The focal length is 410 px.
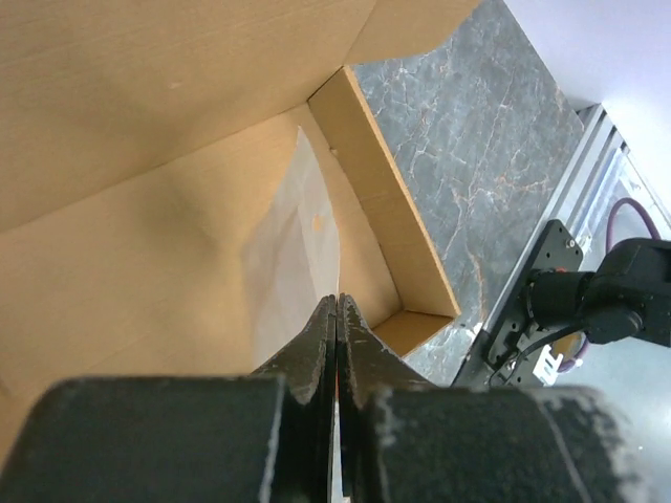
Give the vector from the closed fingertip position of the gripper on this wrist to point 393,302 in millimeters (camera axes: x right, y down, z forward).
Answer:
(47, 23, 205)

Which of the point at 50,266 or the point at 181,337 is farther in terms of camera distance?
the point at 181,337

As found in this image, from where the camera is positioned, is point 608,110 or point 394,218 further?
point 608,110

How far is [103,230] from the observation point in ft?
0.856

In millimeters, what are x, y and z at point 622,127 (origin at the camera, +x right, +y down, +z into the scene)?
(399, -178, 579)

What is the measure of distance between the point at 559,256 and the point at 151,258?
1.430ft

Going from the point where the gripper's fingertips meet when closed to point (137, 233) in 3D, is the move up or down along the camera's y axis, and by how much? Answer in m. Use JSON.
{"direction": "up", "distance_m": 0.032}

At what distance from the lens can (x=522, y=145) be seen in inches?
18.84

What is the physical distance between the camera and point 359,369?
8.3 centimetres

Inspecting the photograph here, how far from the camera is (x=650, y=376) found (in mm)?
574

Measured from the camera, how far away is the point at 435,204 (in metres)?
0.405

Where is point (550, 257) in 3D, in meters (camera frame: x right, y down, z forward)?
(0.242, 0.006, 0.473)

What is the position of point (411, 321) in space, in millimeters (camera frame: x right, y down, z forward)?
(56, 55, 332)

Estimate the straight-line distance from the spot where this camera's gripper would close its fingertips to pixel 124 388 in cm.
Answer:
11.6

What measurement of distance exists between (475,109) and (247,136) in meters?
0.264

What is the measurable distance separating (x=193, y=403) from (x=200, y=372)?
10.76 inches

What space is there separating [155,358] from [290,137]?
0.616 ft

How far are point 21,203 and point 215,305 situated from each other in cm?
12.7

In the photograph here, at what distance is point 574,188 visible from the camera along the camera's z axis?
20.53 inches

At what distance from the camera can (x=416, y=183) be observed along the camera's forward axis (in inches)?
15.57

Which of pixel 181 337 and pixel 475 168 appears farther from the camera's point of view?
pixel 475 168

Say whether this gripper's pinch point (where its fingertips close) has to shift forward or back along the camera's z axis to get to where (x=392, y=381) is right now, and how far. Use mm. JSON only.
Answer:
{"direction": "back", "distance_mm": 115}

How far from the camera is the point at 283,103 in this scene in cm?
29.4

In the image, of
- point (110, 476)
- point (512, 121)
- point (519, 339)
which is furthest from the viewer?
point (512, 121)

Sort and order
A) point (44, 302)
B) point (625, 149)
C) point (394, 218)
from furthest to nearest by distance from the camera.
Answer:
point (625, 149) > point (394, 218) > point (44, 302)

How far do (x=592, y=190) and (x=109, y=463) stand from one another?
62.7 centimetres

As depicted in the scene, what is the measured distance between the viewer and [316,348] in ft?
0.314
